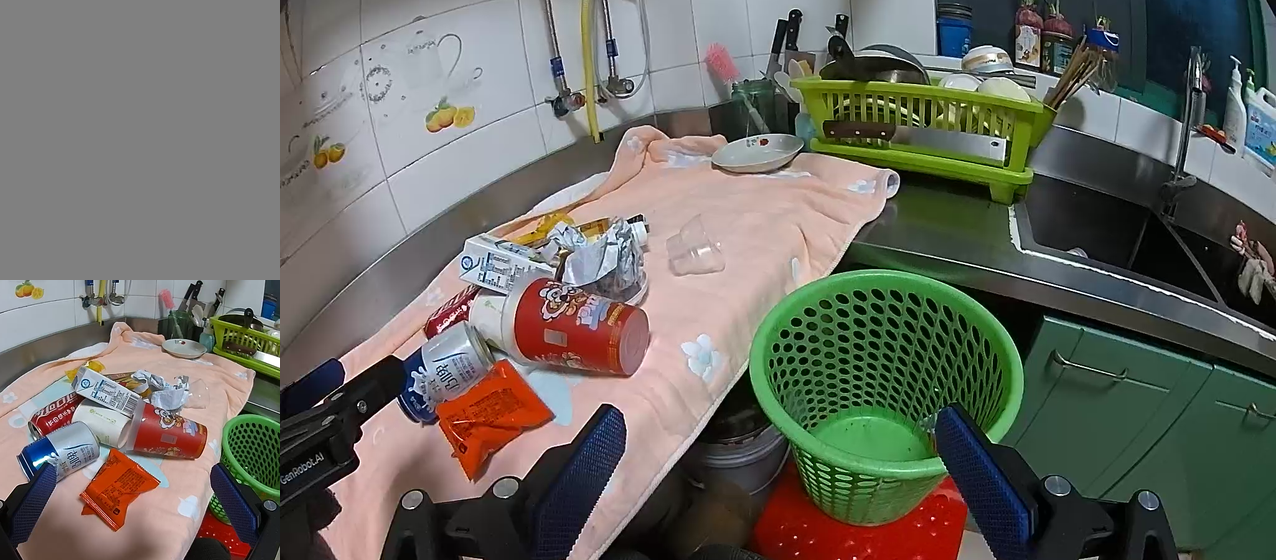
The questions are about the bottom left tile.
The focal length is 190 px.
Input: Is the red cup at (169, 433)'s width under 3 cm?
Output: No
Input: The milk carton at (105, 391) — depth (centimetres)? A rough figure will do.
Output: 30
